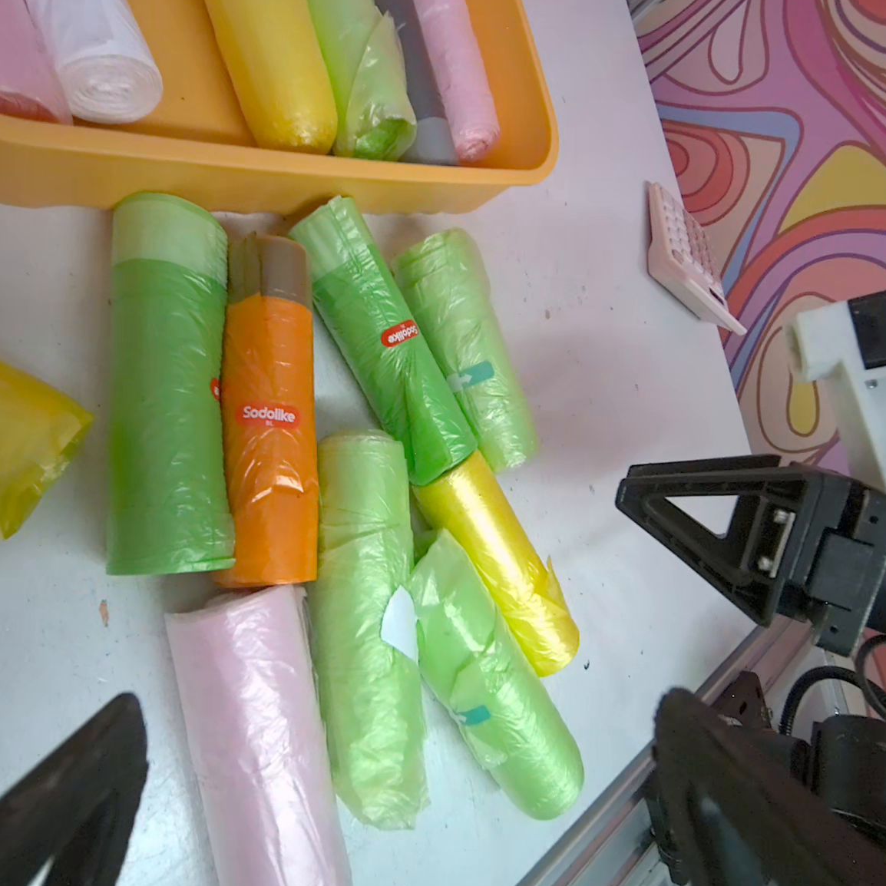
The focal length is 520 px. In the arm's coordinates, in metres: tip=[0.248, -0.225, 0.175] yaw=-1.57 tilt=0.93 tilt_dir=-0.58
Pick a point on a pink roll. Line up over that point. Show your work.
Pink roll: at (241, 656)
Spot straight below the gripper: (197, 654)
Offset right in the image ≈ 0.014 m
Offset up in the image ≈ -0.001 m
Image right, in the arm's axes = (cos(yaw), sin(yaw)) = (cos(-1.57), sin(-1.57)) = (0.001, -1.000)
Image up, in the arm's axes = (-sin(yaw), cos(yaw)) = (1.000, 0.001)
Move = offset right × image right + offset up × image up = 0.014 × (0.001, -1.000) + (-0.001) × (1.000, 0.001) = (-0.001, -0.014) m
Goal = tip + move = (0.248, -0.225) + (-0.001, -0.014) = (0.247, -0.239) m
Length of the move = √((-0.001)² + (-0.014)²) = 0.014 m
Lined up already (within 0.02 m)? 0.014 < 0.02, so yes
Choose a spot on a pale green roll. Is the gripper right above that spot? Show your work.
Pale green roll: at (481, 679)
Spot straight below the gripper: (197, 654)
Offset right in the image ≈ 0.138 m
Offset up in the image ≈ -0.020 m
Image right, in the arm's axes = (cos(yaw), sin(yaw)) = (cos(-1.57), sin(-1.57)) = (0.001, -1.000)
Image up, in the arm's axes = (-sin(yaw), cos(yaw)) = (1.000, 0.001)
Move = offset right × image right + offset up × image up = 0.138 × (0.001, -1.000) + (-0.020) × (1.000, 0.001) = (-0.020, -0.138) m
Goal = tip + move = (0.248, -0.225) + (-0.020, -0.138) = (0.228, -0.363) m
Length of the move = √((-0.020)² + (-0.138)²) = 0.139 m
Lined up (within 0.02 m)? 0.139 ≥ 0.02, so no
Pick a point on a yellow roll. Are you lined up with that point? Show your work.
Yellow roll: at (466, 506)
Spot straight below the gripper: (197, 654)
Offset right in the image ≈ 0.136 m
Offset up in the image ≈ 0.062 m
Image right, in the arm's axes = (cos(yaw), sin(yaw)) = (cos(-1.57), sin(-1.57)) = (0.001, -1.000)
Image up, in the arm's axes = (-sin(yaw), cos(yaw)) = (1.000, 0.001)
Move = offset right × image right + offset up × image up = 0.136 × (0.001, -1.000) + 0.062 × (1.000, 0.001) = (0.062, -0.136) m
Goal = tip + move = (0.248, -0.225) + (0.062, -0.136) = (0.310, -0.361) m
Length of the move = √(0.062² + (-0.136)²) = 0.149 m
Lined up (within 0.02 m)? 0.149 ≥ 0.02, so no
